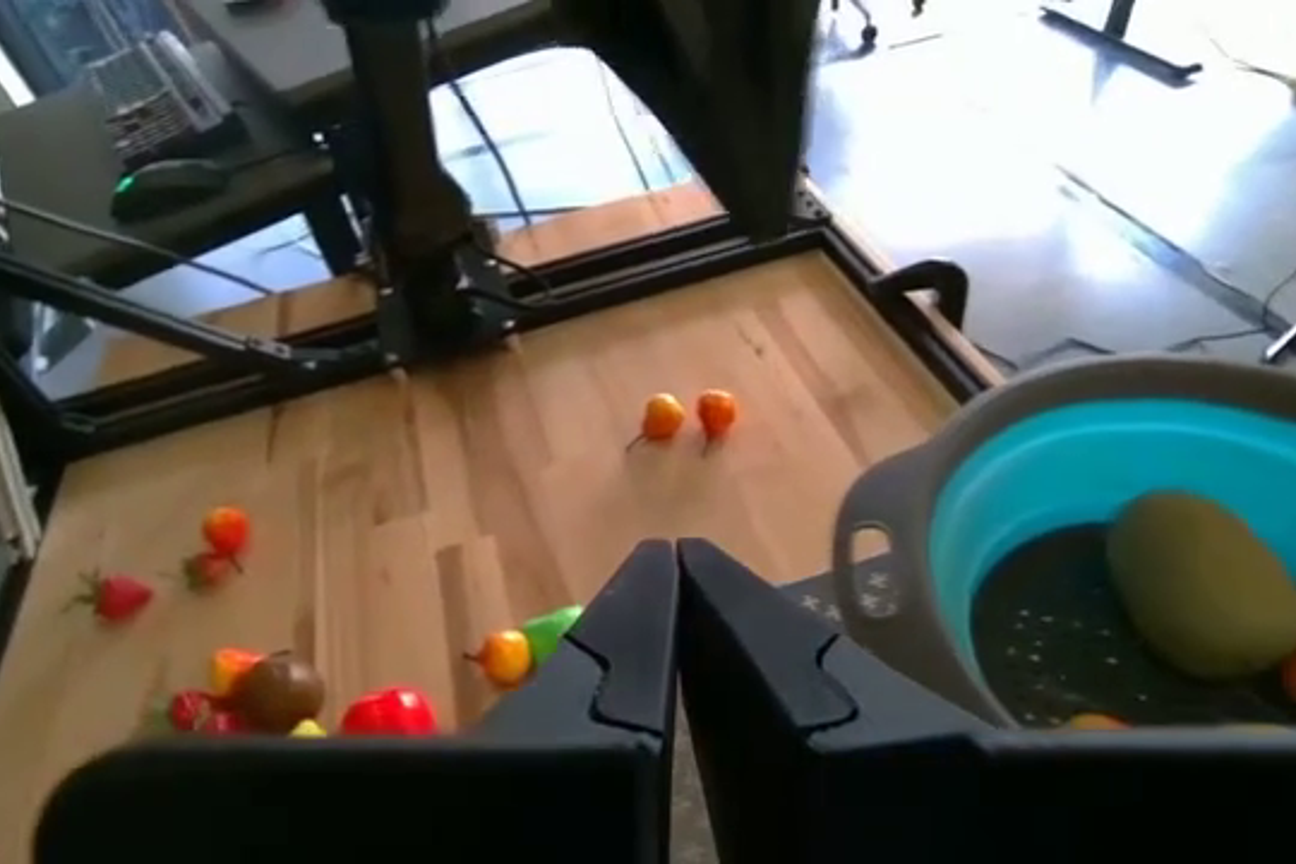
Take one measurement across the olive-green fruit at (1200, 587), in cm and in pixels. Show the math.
Actual span: about 5.1 cm
Edges: (1148, 640), (1253, 535)
Span in the image = sqrt((1253 - 1148)^2 + (640 - 535)^2) = 148 px
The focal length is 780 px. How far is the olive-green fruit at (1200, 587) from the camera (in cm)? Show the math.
Depth = focal length * actual span / span in the image = 780 * 5.1 / 148 = 26.9 cm
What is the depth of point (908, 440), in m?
0.57
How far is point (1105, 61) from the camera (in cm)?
278.0
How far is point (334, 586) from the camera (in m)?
0.55
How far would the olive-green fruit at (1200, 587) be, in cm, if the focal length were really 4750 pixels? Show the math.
Depth = focal length * actual span / span in the image = 4750 * 5.1 / 148 = 163.7 cm
